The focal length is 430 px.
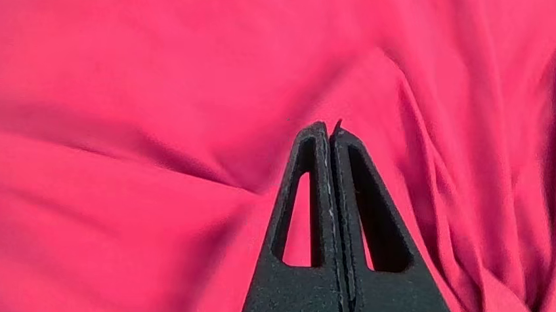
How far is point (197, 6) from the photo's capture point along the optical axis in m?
0.206

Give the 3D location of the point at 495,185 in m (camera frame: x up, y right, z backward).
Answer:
(-0.016, 0.123, -0.238)

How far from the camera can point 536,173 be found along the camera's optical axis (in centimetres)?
25.8

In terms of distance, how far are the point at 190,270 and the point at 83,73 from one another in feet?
0.336

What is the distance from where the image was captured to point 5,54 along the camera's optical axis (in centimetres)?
18.2

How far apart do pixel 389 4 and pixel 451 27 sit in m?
0.040

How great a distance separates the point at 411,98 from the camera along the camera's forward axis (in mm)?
220

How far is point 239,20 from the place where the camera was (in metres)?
0.211

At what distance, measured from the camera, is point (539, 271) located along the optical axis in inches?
10.13

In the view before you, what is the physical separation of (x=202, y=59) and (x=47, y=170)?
84 mm

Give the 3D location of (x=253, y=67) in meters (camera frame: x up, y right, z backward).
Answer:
(0.044, -0.012, -0.210)

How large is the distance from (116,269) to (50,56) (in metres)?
0.099

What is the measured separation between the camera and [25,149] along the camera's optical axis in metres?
0.185

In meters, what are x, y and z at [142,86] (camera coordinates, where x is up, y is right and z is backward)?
(0.032, -0.062, -0.197)

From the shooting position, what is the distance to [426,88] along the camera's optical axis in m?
0.223

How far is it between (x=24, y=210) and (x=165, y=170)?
2.39 inches

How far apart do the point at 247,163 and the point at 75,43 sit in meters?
0.093

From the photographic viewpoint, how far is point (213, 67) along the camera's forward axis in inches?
8.13
